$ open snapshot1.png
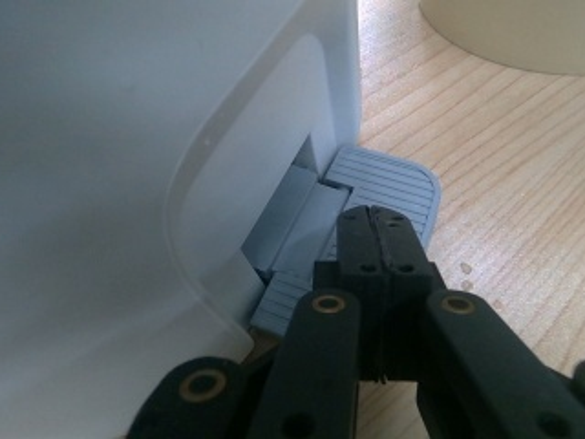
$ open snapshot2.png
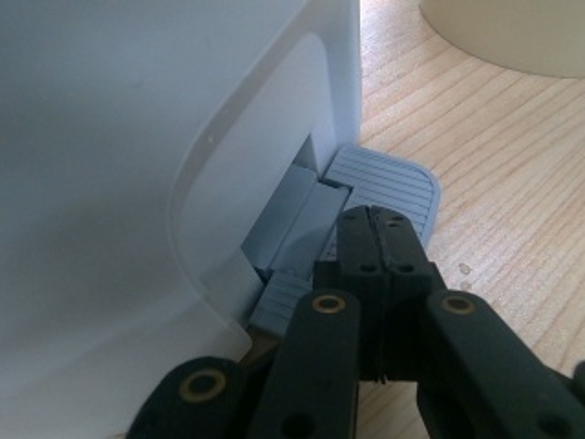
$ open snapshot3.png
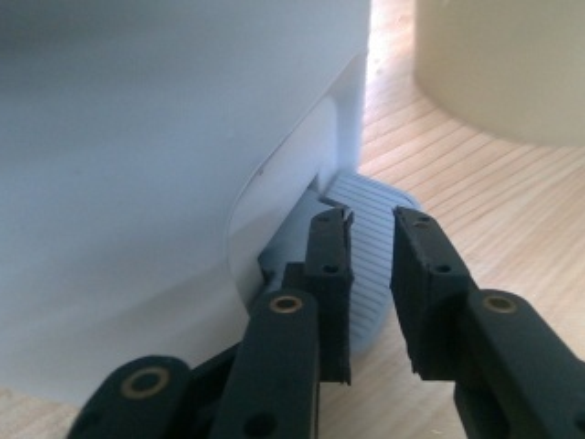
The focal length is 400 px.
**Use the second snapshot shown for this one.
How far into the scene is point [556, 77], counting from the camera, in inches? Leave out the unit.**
5.9

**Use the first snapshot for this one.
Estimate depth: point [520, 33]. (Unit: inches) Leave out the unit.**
5.7

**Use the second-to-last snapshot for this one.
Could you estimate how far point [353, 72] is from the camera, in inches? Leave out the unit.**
4.4

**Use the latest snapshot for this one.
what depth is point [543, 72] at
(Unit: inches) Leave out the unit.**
6.0

